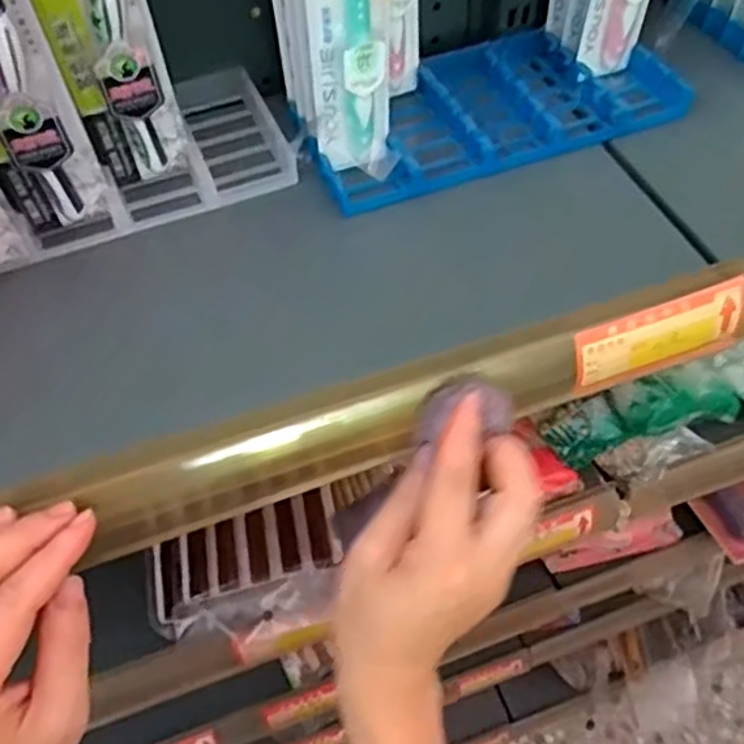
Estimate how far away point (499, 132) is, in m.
0.461
